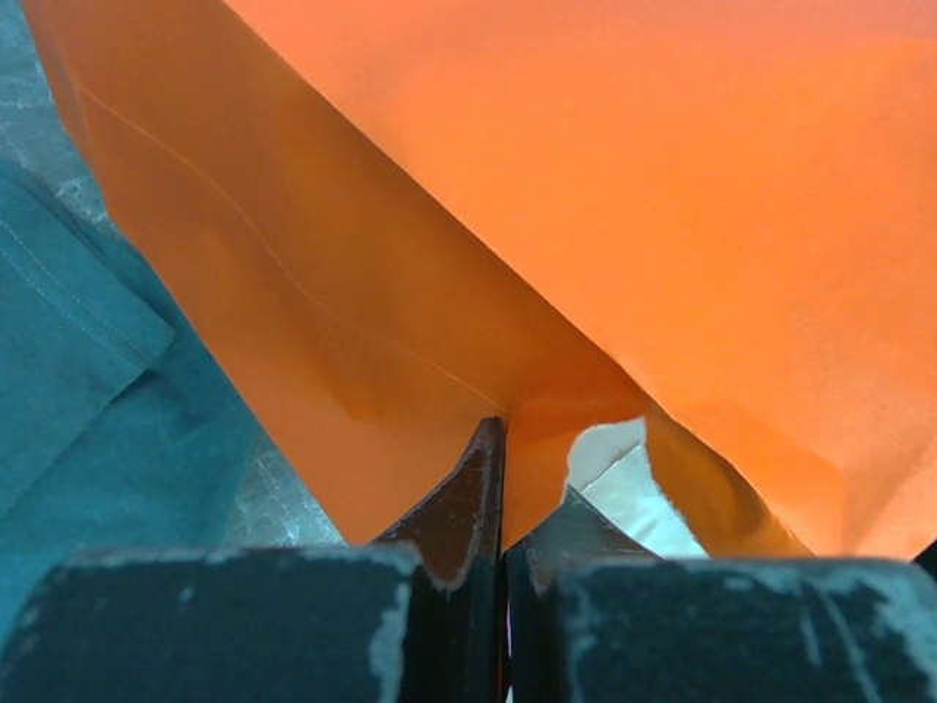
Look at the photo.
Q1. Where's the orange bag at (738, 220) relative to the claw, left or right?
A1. right

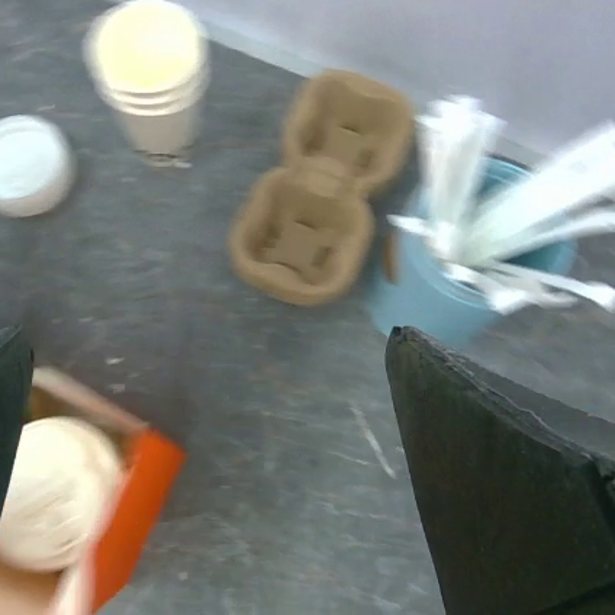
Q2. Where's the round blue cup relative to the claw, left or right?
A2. right

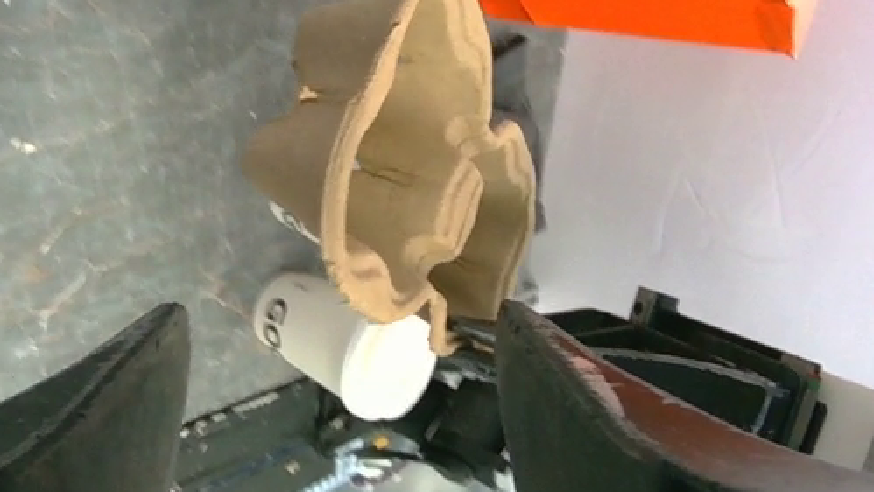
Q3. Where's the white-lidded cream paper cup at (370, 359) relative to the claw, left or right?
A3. right

